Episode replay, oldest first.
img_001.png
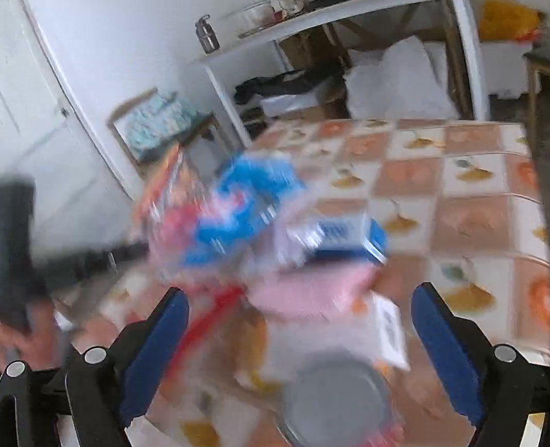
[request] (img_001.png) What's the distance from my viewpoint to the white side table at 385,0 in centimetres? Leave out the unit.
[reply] 74.6
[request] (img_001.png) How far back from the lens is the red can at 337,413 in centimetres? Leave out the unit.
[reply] 14.6
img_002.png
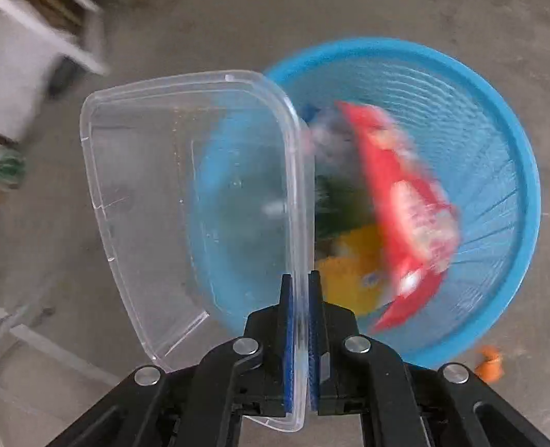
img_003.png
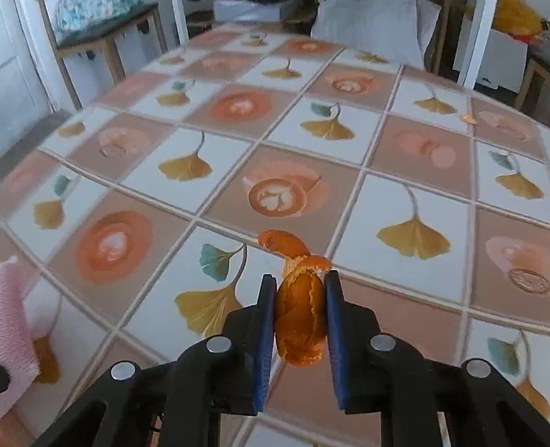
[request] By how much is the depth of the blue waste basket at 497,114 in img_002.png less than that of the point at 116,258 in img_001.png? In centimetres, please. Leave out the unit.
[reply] 9.2
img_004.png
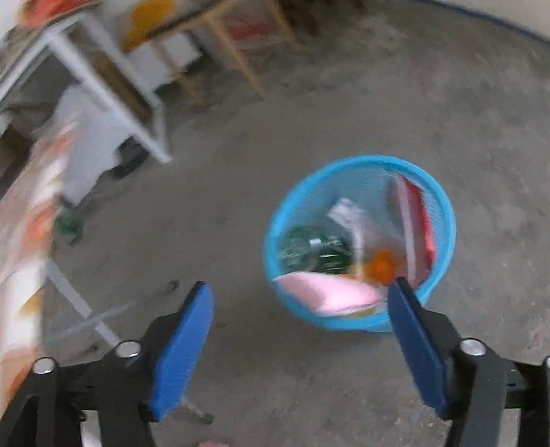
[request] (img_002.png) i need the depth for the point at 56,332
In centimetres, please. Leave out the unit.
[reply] 67.8
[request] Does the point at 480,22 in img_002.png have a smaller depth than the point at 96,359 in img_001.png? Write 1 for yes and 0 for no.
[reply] 0
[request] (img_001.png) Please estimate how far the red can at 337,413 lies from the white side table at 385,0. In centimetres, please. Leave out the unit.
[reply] 102.2
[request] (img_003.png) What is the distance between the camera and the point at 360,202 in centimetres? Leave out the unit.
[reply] 23.3
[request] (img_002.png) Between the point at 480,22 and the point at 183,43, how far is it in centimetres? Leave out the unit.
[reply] 65.7
